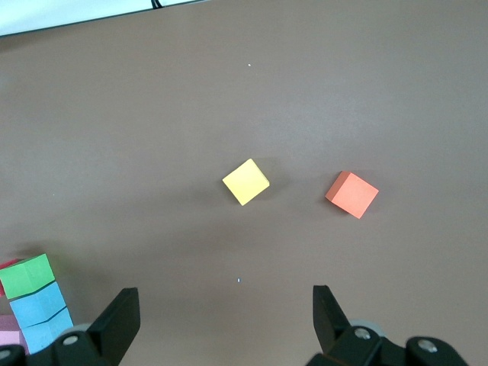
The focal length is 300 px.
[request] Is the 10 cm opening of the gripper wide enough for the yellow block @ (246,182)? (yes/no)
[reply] Yes
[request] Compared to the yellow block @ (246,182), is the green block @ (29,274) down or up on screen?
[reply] down
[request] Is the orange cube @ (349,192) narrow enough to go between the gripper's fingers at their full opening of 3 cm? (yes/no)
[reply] No
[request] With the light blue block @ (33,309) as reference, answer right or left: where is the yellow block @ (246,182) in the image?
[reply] right
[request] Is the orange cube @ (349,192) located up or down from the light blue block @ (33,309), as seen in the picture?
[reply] up
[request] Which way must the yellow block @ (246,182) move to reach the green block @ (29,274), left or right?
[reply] left
